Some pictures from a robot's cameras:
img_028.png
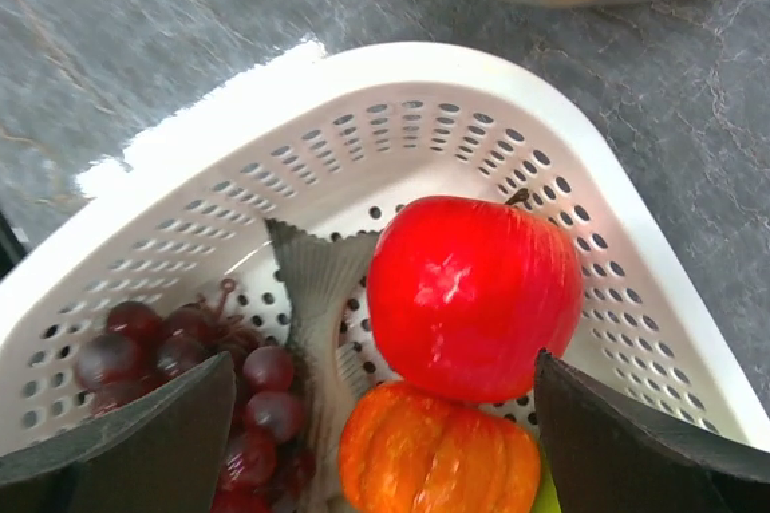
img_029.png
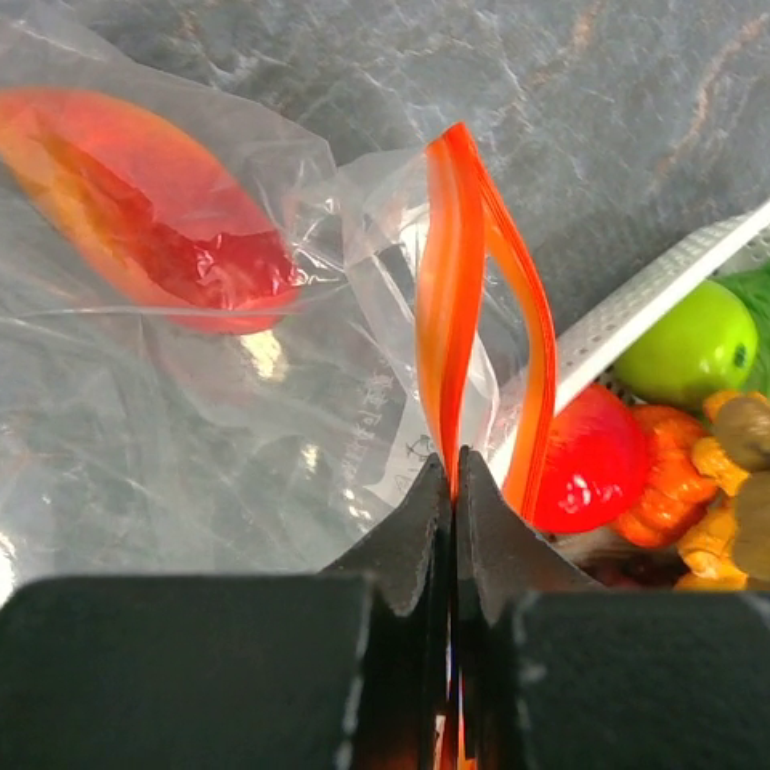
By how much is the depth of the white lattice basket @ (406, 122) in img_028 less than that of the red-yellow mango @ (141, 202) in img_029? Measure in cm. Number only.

6.3

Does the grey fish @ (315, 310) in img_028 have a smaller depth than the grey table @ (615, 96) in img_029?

Yes.

